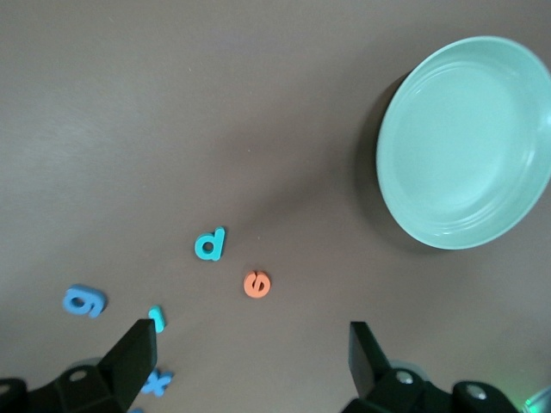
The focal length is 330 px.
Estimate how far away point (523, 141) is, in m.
0.34
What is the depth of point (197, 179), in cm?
29.8
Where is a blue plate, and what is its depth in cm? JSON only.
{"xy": [463, 145], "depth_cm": 33.5}
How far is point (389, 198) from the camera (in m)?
0.32
